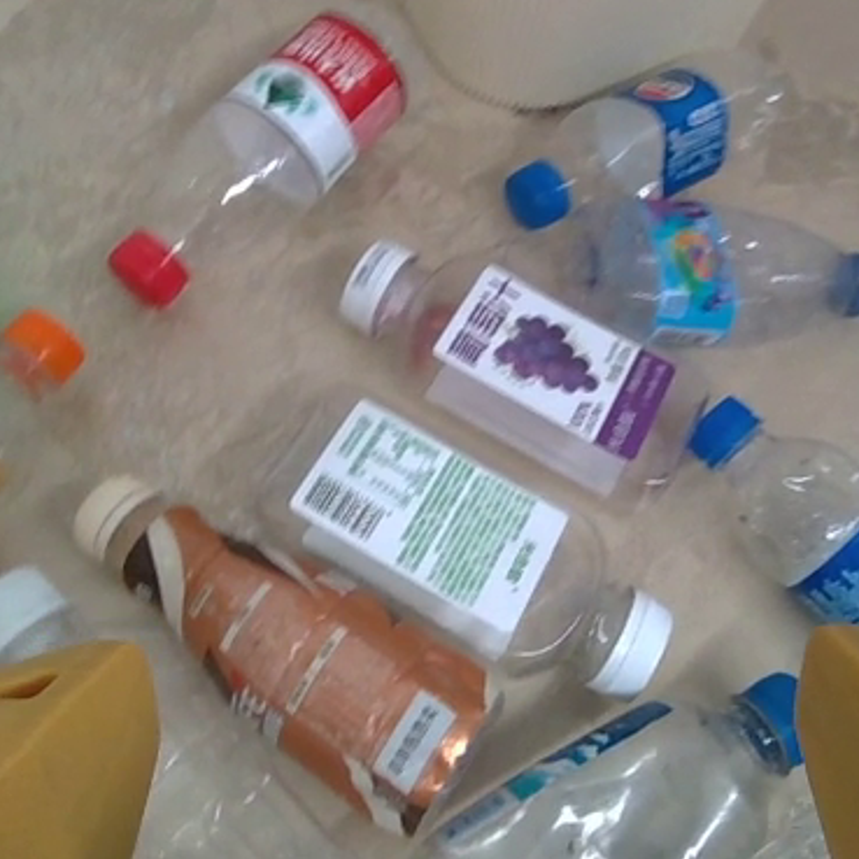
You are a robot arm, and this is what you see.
Which way should the camera pan to push the blue-capped bottle @ [825, 531] further from the centre of the view, right or left?
a: left
b: right
Answer: a: left
If the image is split into two equal columns numbered 0 and 1 from the right, which holds the blue-capped bottle @ [825, 531], column 1 or column 0?
a: column 1
b: column 0
Answer: b: column 0
